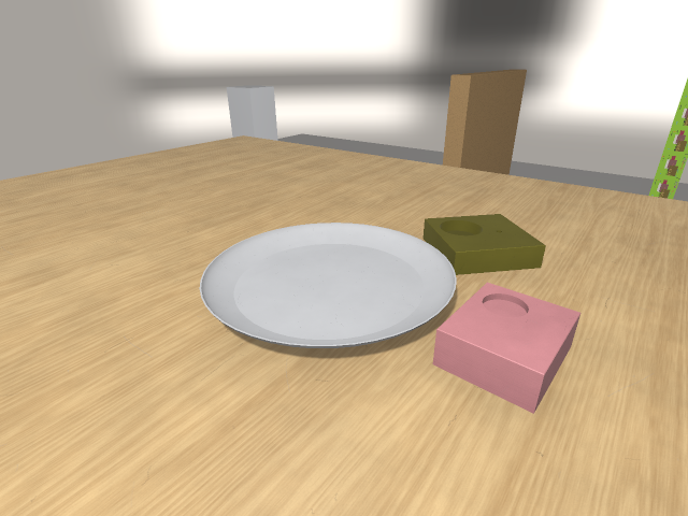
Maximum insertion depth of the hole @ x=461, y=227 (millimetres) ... 14
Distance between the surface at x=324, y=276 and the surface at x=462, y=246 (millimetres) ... 151
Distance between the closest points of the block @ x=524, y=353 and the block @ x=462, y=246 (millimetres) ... 73
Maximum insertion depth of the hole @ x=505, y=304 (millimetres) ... 6
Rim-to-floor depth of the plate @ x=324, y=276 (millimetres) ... 16
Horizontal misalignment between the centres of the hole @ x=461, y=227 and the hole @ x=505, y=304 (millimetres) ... 177
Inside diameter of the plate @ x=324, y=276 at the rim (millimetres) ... 243
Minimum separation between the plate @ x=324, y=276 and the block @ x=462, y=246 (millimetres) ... 10
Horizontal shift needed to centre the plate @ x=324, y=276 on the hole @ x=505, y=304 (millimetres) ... 167
